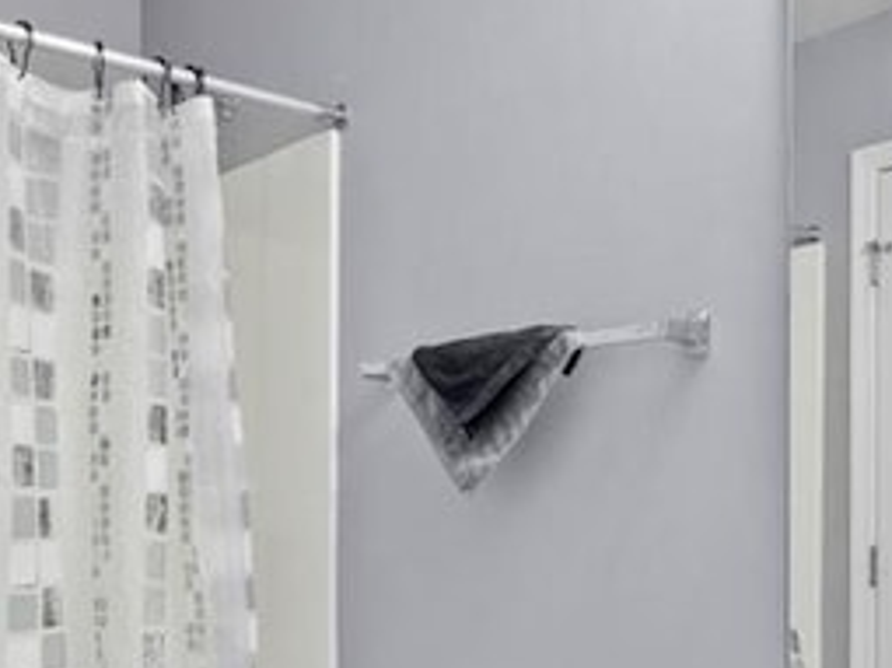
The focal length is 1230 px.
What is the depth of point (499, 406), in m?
1.600
